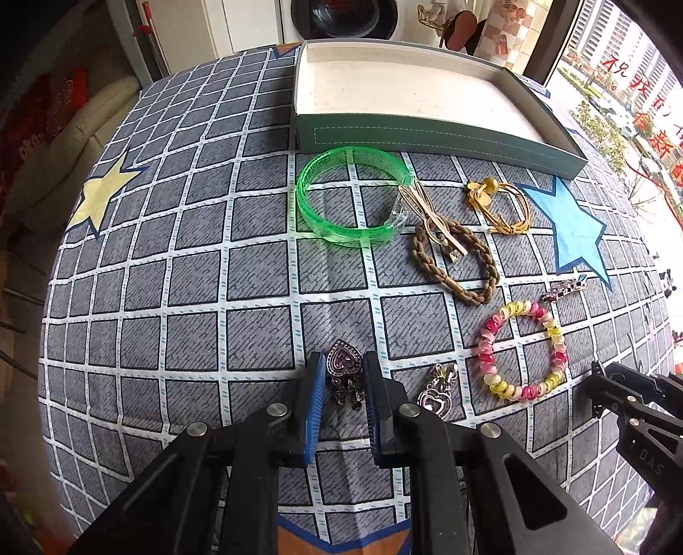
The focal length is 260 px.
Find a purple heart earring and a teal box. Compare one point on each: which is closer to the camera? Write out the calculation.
Purple heart earring: at (343, 363), depth ≈ 12.5 cm
Teal box: at (427, 136), depth ≈ 16.4 cm
Comparison: 12.5 < 16.4
Closer to the camera: purple heart earring
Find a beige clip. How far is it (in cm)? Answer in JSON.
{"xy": [431, 217], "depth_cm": 14.5}
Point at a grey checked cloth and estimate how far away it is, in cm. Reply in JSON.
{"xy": [192, 278], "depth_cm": 14.3}
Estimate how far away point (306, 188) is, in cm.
16.3
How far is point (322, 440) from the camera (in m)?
0.115
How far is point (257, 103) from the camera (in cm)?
20.7
